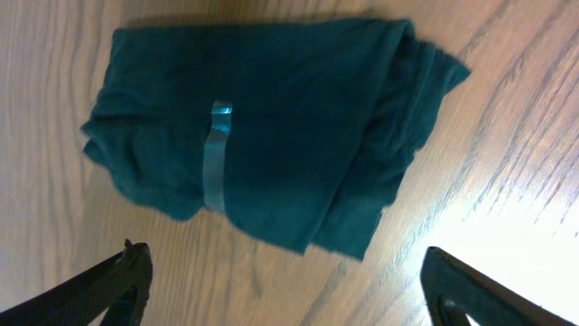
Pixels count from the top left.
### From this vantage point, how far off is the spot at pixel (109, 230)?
25.7cm

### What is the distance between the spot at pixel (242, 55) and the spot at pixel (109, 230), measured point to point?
19.5cm

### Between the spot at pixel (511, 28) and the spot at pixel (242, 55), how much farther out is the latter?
3.8cm

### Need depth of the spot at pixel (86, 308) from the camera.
6.7cm

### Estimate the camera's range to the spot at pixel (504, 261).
16.2cm

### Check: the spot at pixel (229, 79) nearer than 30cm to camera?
yes

